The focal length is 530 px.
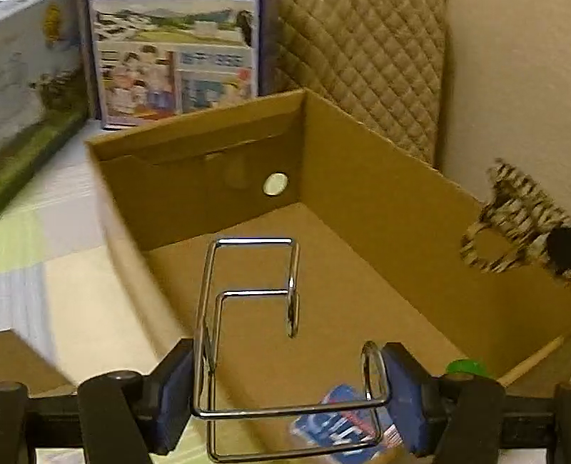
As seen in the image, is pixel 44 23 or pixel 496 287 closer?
pixel 496 287

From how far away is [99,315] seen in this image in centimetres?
43.1

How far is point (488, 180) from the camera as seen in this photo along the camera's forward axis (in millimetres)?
964

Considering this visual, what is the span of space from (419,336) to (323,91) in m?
0.488

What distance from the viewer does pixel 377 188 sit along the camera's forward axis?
43.9 cm

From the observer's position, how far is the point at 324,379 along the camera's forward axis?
389mm

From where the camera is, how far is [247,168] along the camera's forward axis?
501 mm

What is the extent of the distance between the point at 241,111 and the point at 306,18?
343mm

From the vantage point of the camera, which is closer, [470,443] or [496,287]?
[470,443]

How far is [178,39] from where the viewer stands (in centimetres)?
59.9

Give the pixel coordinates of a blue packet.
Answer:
(343, 422)

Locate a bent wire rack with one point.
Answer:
(253,332)

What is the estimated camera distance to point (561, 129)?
2.570 ft

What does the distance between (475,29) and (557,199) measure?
1.109 ft

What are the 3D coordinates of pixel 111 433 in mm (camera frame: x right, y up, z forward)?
(-28, -33, 79)

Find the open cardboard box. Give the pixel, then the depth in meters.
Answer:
[378, 190], 0.440 meters

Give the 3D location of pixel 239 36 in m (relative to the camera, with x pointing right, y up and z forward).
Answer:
(-0.054, 0.225, 0.585)

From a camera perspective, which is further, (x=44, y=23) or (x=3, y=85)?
(x=44, y=23)

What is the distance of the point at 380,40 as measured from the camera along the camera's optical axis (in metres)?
0.805

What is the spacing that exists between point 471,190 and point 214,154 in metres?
0.690
